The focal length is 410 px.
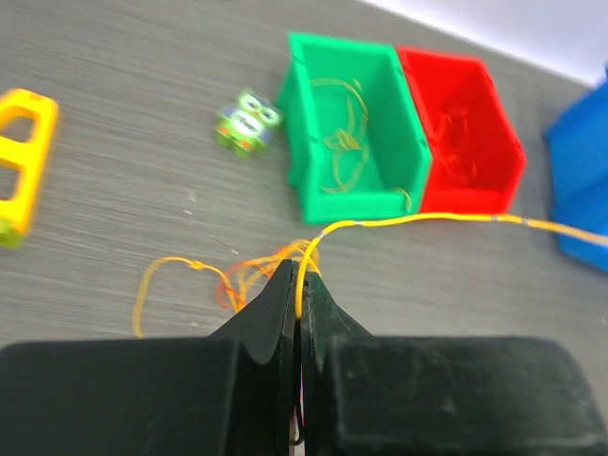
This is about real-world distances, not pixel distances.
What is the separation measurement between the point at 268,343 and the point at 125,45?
1.475ft

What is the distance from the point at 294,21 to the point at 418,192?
290mm

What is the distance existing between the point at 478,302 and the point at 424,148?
0.17 metres

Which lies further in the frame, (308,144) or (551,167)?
(551,167)

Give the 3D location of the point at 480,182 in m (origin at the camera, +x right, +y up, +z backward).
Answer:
(0.205, 0.052, -0.474)

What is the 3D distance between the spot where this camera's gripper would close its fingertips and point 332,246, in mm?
259

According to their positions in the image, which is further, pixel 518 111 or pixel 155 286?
pixel 518 111

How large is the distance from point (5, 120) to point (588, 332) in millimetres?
628

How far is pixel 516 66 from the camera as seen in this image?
639 millimetres

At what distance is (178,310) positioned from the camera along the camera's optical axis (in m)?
0.34

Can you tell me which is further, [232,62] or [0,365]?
[232,62]

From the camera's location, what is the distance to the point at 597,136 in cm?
48.7

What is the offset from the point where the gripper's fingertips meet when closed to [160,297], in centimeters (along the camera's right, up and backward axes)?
(-11.6, -3.9, -18.8)

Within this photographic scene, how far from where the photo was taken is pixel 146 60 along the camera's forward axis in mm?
431

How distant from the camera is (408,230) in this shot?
1.450ft

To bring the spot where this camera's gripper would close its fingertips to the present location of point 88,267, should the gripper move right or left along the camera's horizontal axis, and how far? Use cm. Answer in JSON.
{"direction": "left", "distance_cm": 17.1}

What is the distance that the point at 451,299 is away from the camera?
42.2cm

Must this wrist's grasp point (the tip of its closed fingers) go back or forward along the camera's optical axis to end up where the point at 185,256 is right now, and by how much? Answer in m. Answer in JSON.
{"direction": "forward", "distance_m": 0.208}

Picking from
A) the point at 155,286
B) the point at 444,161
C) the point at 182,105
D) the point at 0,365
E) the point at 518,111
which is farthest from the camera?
the point at 518,111

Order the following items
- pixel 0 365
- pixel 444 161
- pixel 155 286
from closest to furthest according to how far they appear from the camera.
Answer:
pixel 0 365
pixel 155 286
pixel 444 161

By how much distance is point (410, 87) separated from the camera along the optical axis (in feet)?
1.37

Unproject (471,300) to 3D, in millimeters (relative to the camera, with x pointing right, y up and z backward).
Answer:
(176, -76, -429)

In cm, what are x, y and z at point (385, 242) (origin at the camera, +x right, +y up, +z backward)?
(8.4, -1.5, -42.6)

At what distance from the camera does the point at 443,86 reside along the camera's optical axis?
49.3 cm

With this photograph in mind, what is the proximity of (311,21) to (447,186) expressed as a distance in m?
0.28

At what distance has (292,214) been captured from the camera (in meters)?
0.41

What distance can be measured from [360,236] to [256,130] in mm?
149
